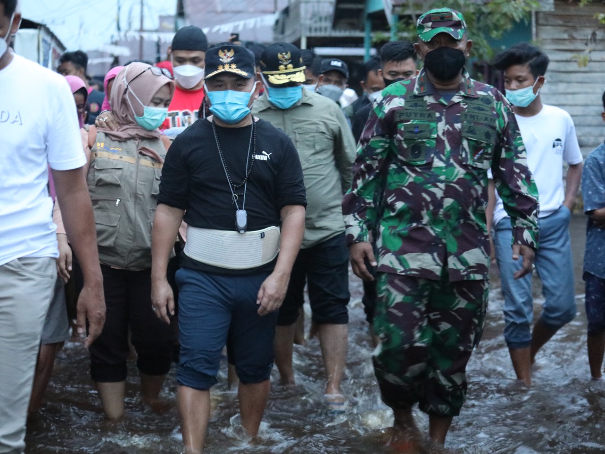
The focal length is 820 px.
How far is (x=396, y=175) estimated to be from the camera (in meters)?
4.24

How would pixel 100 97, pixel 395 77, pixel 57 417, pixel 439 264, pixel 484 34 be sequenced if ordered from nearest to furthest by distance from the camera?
1. pixel 439 264
2. pixel 57 417
3. pixel 395 77
4. pixel 100 97
5. pixel 484 34

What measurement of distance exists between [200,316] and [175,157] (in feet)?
2.70

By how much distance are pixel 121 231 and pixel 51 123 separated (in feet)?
5.10

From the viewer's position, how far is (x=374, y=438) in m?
4.69

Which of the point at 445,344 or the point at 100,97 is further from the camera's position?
the point at 100,97

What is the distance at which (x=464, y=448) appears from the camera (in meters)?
4.49

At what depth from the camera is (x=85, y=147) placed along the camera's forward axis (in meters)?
4.81

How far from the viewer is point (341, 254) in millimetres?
5554

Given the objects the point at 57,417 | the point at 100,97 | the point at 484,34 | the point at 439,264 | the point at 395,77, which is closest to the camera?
the point at 439,264

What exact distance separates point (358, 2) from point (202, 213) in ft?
58.4

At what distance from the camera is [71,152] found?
3.24m

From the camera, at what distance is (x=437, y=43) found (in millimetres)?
4235

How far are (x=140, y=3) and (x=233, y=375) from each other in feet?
78.1

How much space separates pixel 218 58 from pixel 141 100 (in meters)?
0.78

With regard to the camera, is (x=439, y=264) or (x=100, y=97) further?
(x=100, y=97)

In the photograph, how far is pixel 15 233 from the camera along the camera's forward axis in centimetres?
305

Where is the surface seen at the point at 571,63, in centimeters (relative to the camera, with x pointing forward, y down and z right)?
(1463, -289, 476)

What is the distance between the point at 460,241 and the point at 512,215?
1.46ft

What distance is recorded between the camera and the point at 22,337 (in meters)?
3.04

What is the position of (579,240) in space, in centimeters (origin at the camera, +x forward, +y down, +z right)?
(1198, 19, 402)

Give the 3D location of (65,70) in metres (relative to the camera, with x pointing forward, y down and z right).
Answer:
(9.95, -1.90, -2.87)

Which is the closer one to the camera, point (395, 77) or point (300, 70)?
point (300, 70)
